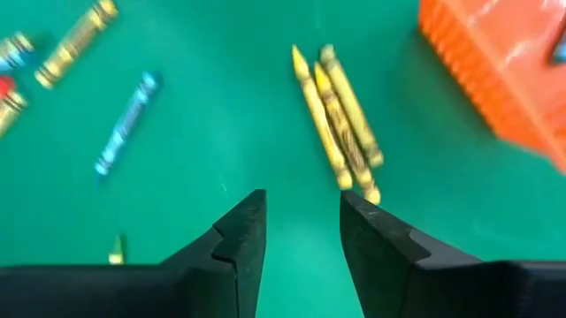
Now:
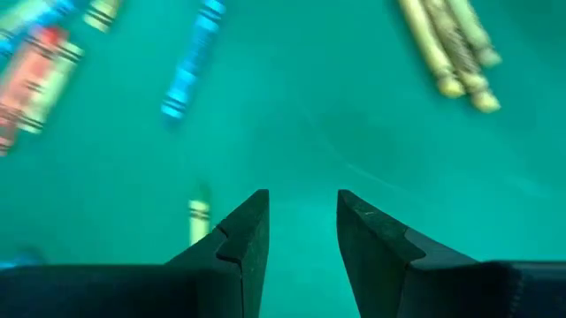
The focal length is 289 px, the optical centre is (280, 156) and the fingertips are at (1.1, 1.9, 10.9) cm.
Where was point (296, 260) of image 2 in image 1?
out of view
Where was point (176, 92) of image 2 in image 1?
[108, 152]
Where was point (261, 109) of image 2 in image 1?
[181, 176]
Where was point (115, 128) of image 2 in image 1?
[46, 176]
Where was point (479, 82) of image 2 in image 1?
[367, 178]
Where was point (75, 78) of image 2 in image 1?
[15, 125]
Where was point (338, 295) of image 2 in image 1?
out of view
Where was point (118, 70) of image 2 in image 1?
[57, 124]
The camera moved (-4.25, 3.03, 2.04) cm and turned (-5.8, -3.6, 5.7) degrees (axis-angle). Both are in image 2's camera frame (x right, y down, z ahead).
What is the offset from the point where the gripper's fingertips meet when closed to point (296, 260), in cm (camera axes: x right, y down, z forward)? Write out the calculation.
Match in image 1: out of view, so can't triangulate
Estimated depth ≈ 19.3 cm
Right of the camera = (x − centre x) × depth / focal length = (296 − 280) × 19.3 / 289 = 1.1 cm
Down from the camera = (y − centre y) × depth / focal length = (260 − 156) × 19.3 / 289 = 6.9 cm
From the fingertips = (right, down, depth) − fingertips = (1.1, 6.9, 19.3) − (1.1, 1.9, 10.9) = (0.0, 5.0, 8.4) cm
Would the fingertips close on that exact spot? no
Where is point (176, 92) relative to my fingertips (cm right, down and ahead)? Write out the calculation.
Match in image 1: (108, 152)
Lens distortion: small
Corrected for the turn = (108, 152) rotated by (5.8, 3.6, -5.7) degrees = (130, 139)
Disparity in y = 139 − 92 = 47 px
Pixels from centre = 139 − 156 = -17 px
Depth = (focal length × move down − pixels from centre × move ahead) / disparity = (289 × 3.03 − (-17) × 2.04) / 47 = (875.67 − (-34.68)) / 47 = 910.35 / 47 = 19.4 cm
Right of the camera = (x − centre x) × depth / focal length = (176 − 280) × 19.4 / 289 = -7.0 cm
Down from the camera = (y − centre y) × depth / focal length = (92 − 156) × 19.4 / 289 = -4.3 cm
From the fingertips = (right, down, depth) − fingertips = (-7.0, -4.3, 19.4) − (1.1, 1.9, 10.9) = (-8.1, -6.2, 8.5) cm
Would the fingertips close on that exact spot? no
